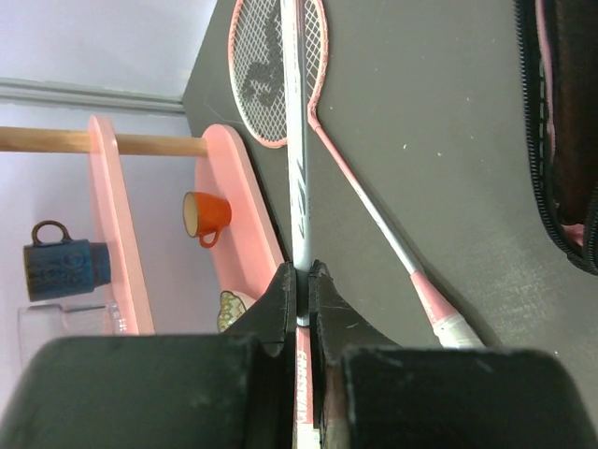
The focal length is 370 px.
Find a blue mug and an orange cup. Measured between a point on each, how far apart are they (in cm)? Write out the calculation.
Blue mug: at (67, 267), depth ≈ 40.5 cm
Orange cup: at (206, 212), depth ≈ 50.6 cm
Gap across the image ≈ 14.6 cm
Depth gap = 50.6 - 40.5 = 10.1 cm
Distance = √(gap across the image² + depth gap²) = √(14.6² + 10.1²) = 17.8 cm
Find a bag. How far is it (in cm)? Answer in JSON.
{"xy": [557, 30], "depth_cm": 21.1}
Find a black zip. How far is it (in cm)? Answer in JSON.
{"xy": [533, 75], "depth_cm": 22.5}
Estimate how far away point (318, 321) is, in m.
0.09
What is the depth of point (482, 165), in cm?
25.8
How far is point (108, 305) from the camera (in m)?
0.42
